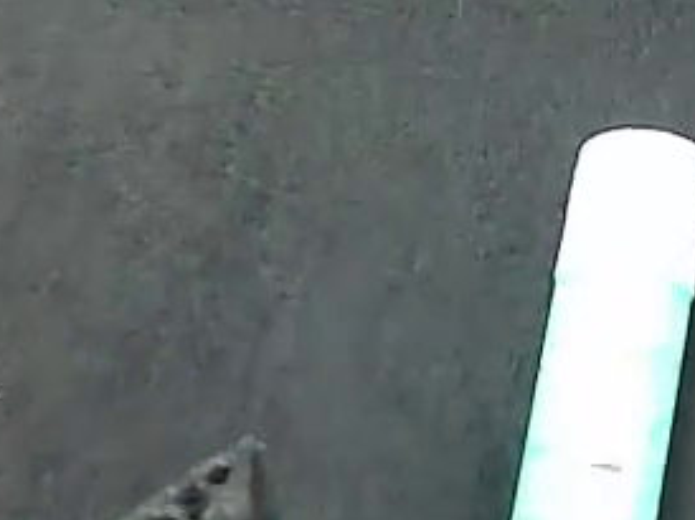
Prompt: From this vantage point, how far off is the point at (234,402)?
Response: I'd estimate 7.7 in.

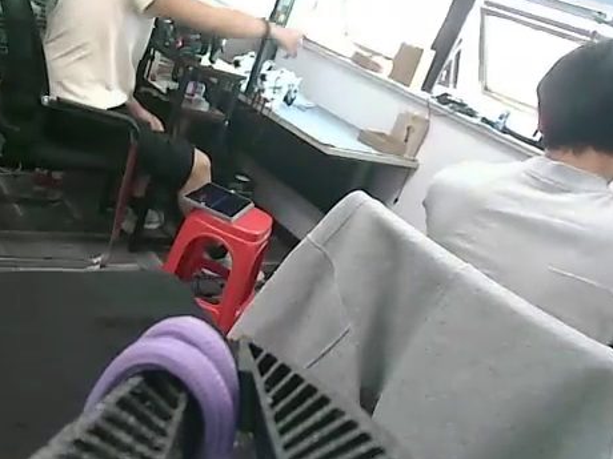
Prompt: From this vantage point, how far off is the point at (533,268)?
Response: I'd estimate 35.1 in.

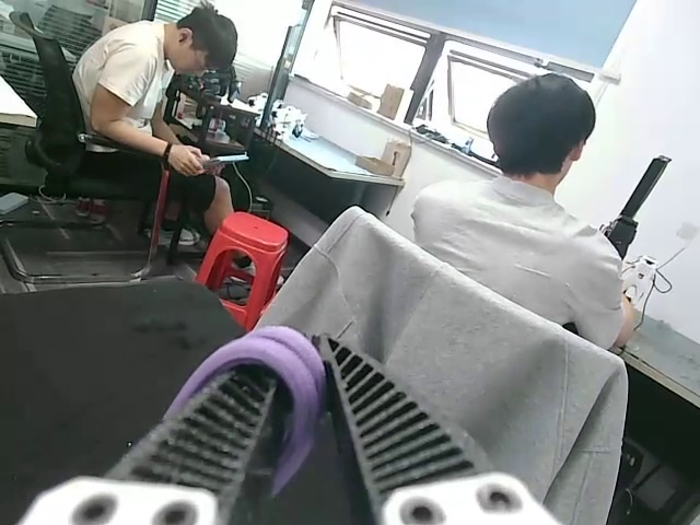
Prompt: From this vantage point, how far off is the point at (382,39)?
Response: I'd estimate 118.3 in.

